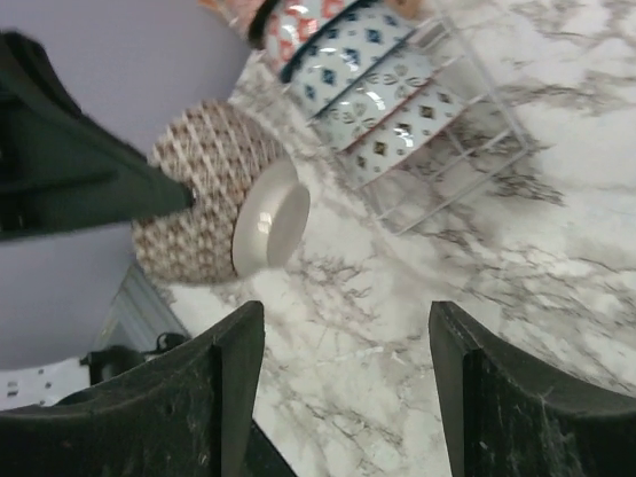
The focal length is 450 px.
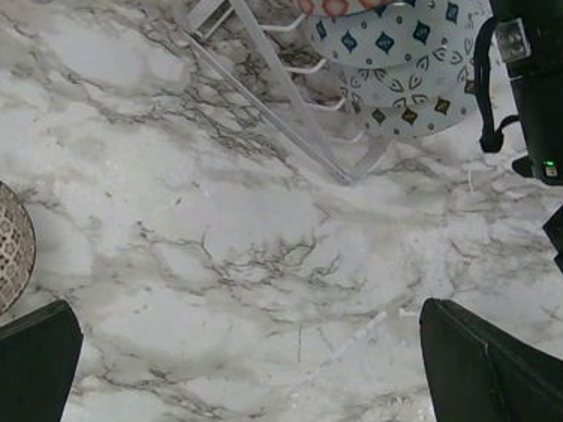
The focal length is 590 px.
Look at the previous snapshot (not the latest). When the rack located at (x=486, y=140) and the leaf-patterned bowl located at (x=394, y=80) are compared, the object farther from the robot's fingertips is the rack.
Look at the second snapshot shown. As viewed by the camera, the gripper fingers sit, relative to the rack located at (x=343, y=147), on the left.
